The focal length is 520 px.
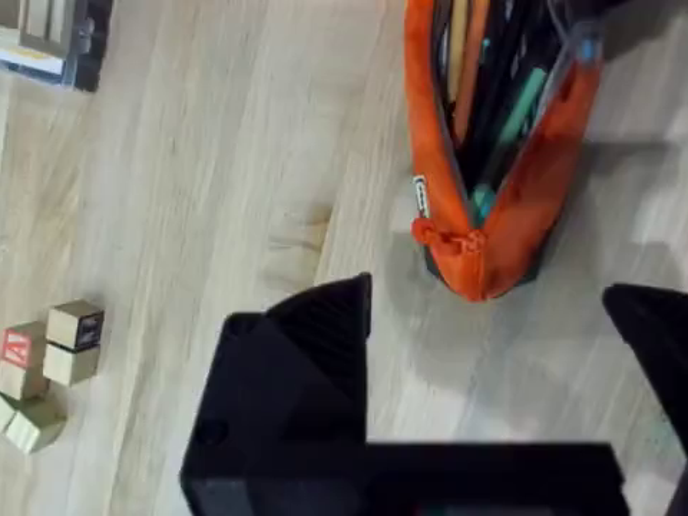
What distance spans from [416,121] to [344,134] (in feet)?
0.363

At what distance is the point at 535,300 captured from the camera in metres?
0.360

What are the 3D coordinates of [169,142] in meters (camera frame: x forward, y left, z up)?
(0.439, 0.143, 0.095)

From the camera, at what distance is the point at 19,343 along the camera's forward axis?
18.41 inches

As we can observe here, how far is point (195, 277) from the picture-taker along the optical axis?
443 mm

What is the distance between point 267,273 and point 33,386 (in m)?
0.250

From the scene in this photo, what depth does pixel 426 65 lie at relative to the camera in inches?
11.34

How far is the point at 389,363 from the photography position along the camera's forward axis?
1.303 ft

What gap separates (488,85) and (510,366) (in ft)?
0.636

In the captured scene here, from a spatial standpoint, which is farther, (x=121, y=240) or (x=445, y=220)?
(x=121, y=240)

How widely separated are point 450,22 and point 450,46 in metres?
0.016

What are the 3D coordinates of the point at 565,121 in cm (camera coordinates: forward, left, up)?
(27.3, -11.8, 7.3)

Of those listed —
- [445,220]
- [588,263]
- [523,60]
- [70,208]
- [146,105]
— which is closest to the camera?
[445,220]

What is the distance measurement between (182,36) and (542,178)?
30.8cm

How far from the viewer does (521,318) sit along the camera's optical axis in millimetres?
364

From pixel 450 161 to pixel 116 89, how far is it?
0.313 m

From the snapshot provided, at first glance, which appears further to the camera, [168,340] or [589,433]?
[168,340]

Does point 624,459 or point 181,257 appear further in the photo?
point 181,257

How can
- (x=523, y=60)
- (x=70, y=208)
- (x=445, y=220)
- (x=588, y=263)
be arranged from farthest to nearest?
(x=70, y=208) → (x=588, y=263) → (x=523, y=60) → (x=445, y=220)

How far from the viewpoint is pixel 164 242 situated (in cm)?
45.0

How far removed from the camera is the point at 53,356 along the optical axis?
45.8 centimetres

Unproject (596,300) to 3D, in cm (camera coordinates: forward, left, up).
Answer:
(34.8, -17.3, -2.9)

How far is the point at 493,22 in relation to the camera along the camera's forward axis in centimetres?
33.1
